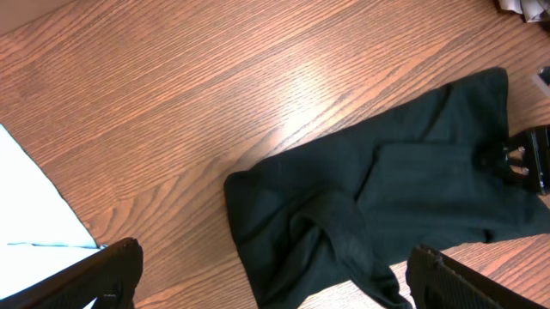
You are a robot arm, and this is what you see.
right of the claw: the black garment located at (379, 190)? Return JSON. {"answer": true}
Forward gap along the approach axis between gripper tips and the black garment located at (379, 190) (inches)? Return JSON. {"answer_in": 8.8}
